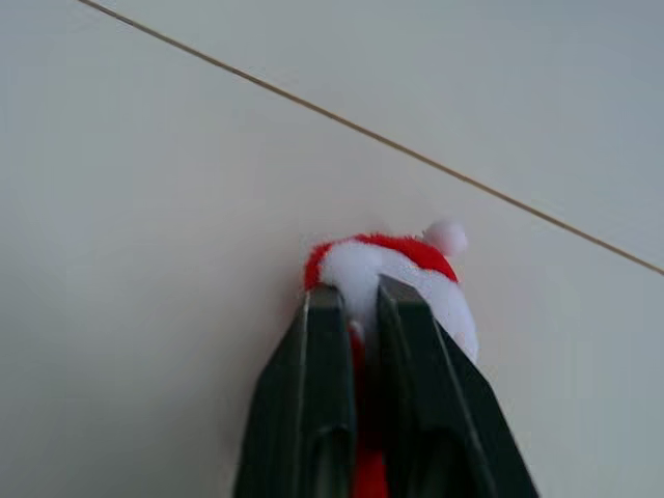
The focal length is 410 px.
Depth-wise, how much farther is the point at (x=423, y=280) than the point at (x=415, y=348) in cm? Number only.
3.6
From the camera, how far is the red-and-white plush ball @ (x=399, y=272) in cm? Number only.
9.7
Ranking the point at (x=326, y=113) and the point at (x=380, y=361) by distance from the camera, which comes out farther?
point at (x=326, y=113)
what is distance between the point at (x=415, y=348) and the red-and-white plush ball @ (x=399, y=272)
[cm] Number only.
3.4
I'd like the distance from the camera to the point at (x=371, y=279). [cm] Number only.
8.8
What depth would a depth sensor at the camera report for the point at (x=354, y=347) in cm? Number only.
7.7
